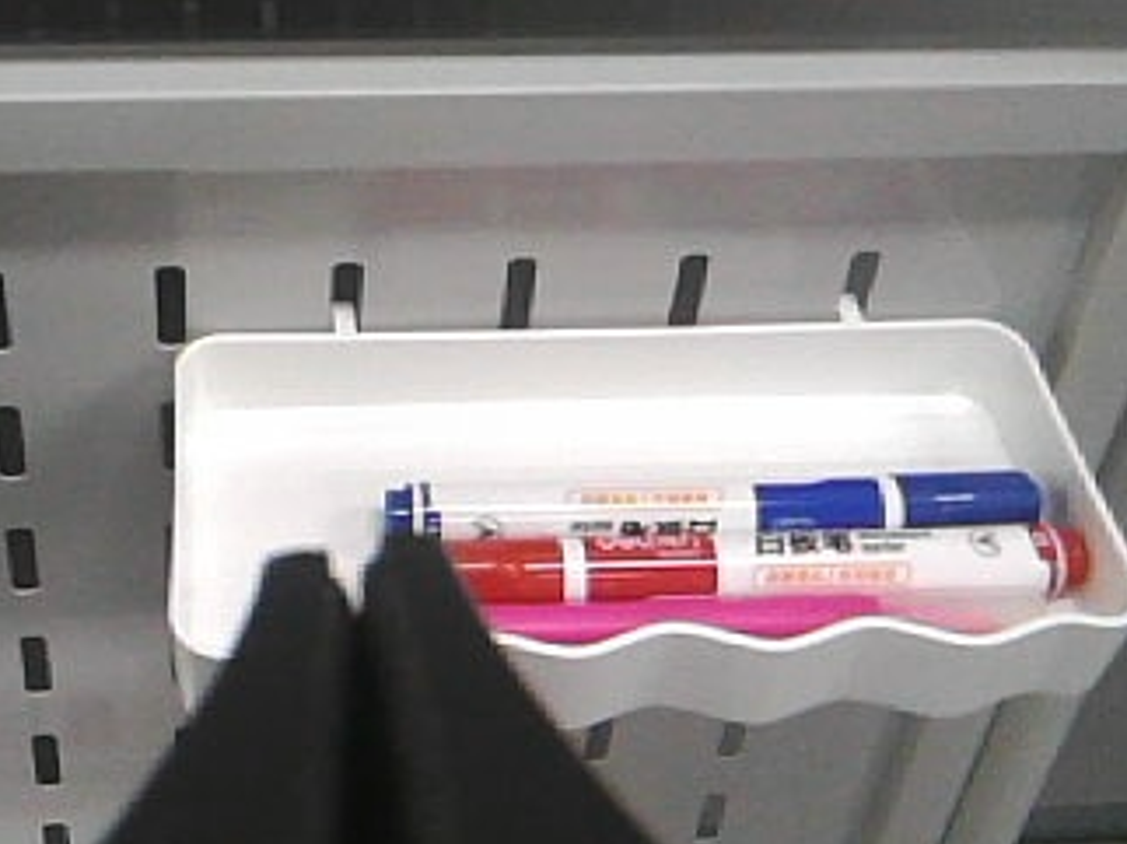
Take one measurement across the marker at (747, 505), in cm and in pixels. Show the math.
Real span: about 14.5 cm
Edges: (386, 512), (1044, 500)
Apparent span = sqrt((1044 - 386)^2 + (512 - 500)^2) = 658 px
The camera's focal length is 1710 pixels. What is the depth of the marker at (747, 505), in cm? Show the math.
Distance = focal length * real span / apparent span = 1710 * 14.5 / 658 = 37.7 cm
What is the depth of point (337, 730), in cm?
8.9
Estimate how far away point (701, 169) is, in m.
0.377
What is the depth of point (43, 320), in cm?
38.4
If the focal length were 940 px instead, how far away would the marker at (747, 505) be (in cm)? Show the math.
Distance = focal length * real span / apparent span = 940 * 14.5 / 658 = 20.7 cm
